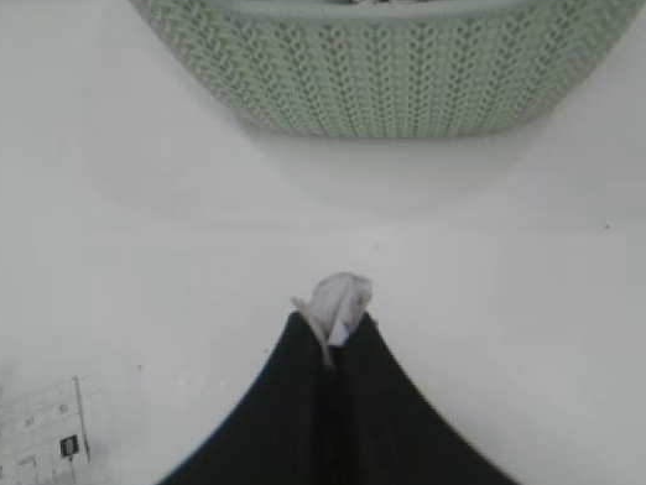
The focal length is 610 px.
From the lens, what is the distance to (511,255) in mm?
188

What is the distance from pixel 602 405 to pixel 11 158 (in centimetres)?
21.4

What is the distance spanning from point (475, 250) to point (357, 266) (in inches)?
1.47

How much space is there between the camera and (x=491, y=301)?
18.3 centimetres

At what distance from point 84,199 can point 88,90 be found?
48 mm

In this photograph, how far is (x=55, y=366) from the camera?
196mm

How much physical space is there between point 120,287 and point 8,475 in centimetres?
6.1

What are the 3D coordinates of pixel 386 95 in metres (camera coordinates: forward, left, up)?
(0.167, -0.018, 0.041)

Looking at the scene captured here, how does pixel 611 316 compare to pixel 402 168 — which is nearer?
pixel 611 316

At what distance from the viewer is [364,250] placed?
0.195 metres

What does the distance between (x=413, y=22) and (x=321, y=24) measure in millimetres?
21

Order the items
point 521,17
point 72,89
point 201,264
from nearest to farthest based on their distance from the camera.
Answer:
1. point 521,17
2. point 201,264
3. point 72,89

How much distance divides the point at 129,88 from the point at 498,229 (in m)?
0.147

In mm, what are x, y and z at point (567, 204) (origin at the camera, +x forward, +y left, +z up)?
(191, -77, 12)

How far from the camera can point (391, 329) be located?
184 millimetres

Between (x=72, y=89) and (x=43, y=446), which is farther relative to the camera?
(x=72, y=89)

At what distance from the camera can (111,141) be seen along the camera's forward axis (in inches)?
8.85

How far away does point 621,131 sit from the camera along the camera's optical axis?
197 mm

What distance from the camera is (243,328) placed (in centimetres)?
19.1

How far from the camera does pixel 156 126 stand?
224 millimetres

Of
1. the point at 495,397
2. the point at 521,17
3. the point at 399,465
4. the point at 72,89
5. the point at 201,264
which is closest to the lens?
the point at 399,465

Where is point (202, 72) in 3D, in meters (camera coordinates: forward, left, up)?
(0.171, 0.034, 0.049)

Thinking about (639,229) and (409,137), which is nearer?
(639,229)
